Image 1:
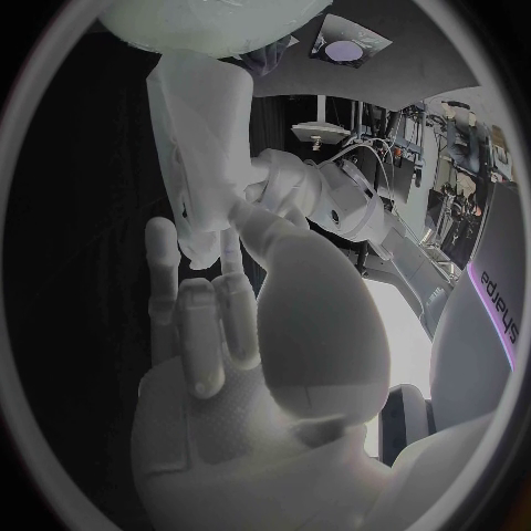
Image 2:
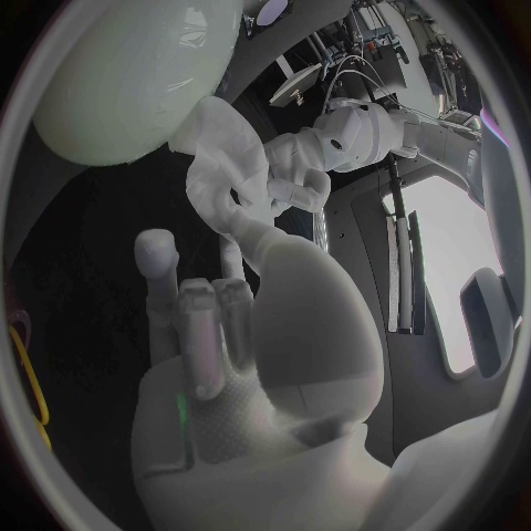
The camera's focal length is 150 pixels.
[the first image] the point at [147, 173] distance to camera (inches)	15.4
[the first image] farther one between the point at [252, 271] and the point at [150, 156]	point at [252, 271]
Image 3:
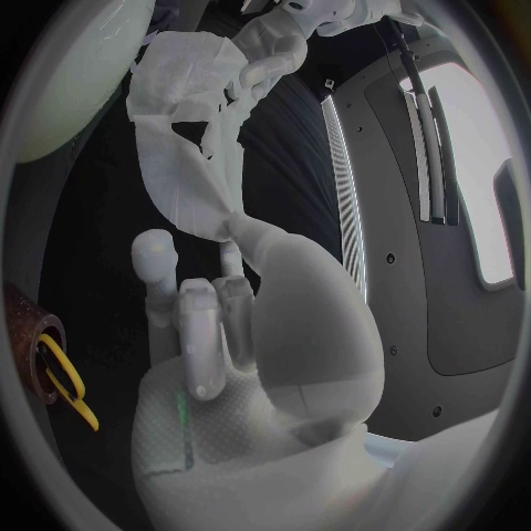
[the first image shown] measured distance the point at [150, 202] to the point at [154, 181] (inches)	2.5
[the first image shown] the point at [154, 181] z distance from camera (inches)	16.7
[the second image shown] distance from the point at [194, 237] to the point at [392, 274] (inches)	30.9
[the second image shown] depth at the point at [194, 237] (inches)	23.2
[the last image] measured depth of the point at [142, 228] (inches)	15.2
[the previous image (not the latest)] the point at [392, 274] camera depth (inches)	16.3
